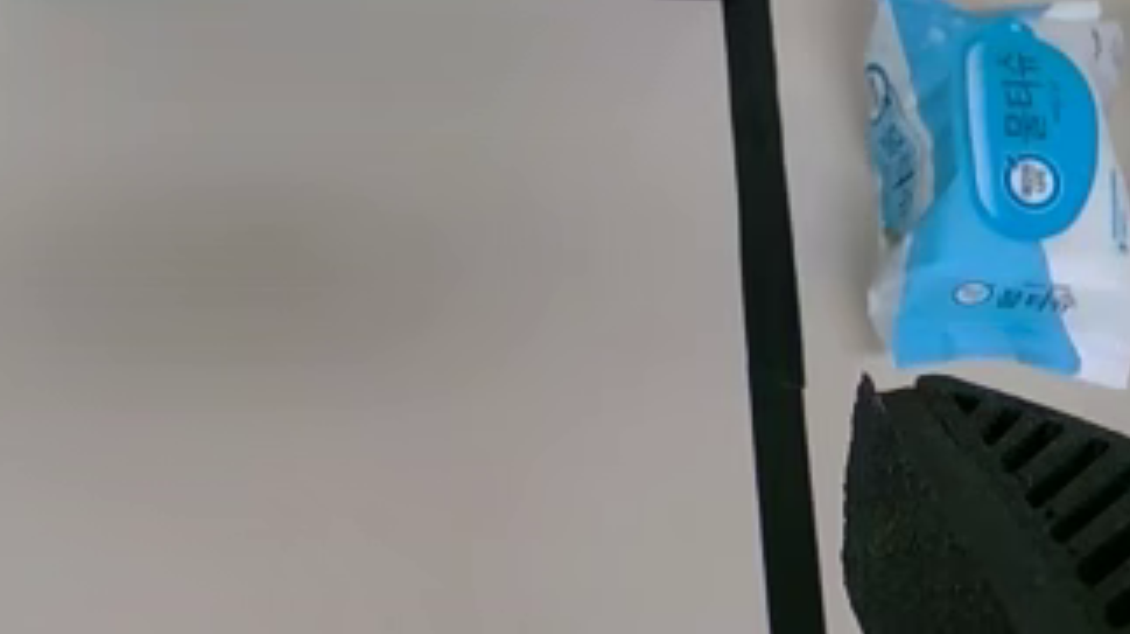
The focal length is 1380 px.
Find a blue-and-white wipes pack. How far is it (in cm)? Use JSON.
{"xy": [1012, 260], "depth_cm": 44.1}
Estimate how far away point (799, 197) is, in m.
0.506
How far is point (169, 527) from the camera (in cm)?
45.0
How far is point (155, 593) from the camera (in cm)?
44.1
